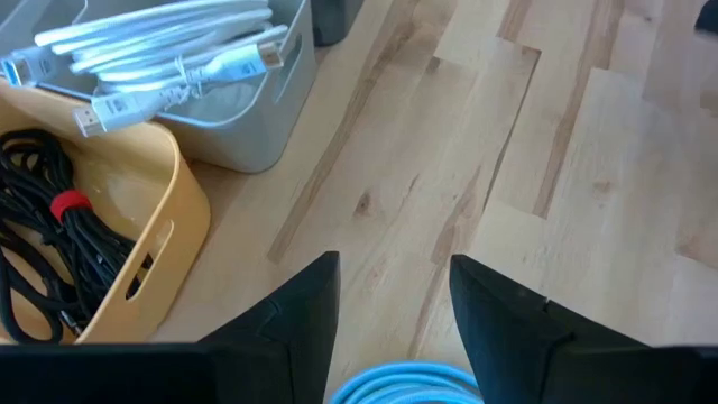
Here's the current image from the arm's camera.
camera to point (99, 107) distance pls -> Approximately 19.9 centimeters
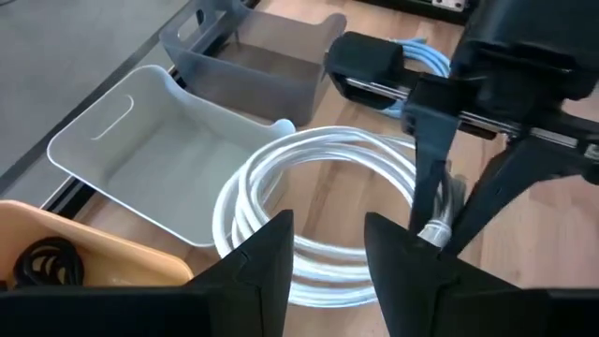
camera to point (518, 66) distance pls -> Approximately 13.8 centimeters
